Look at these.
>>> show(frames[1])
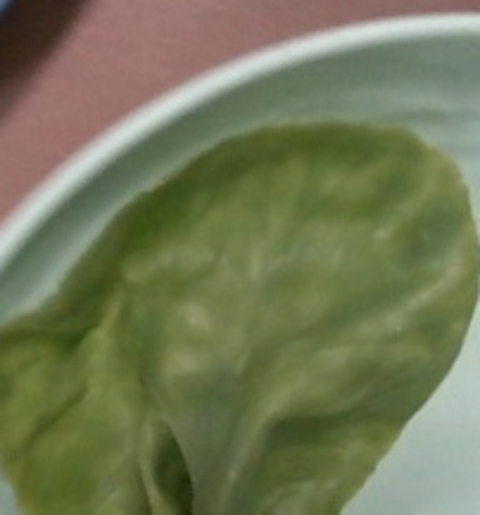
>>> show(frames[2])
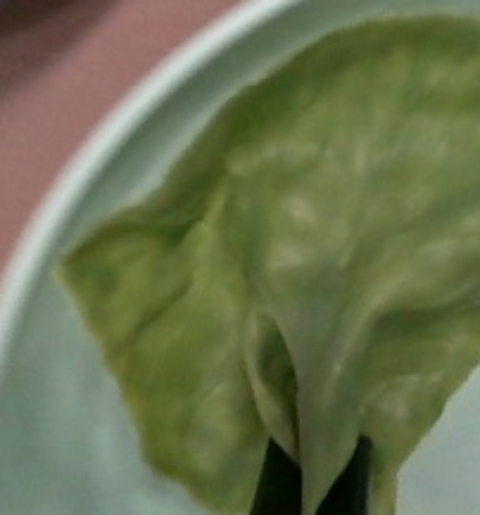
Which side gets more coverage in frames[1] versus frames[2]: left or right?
right
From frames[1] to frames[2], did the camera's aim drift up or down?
down
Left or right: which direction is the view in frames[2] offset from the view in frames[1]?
left
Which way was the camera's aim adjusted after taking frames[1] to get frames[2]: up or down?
down
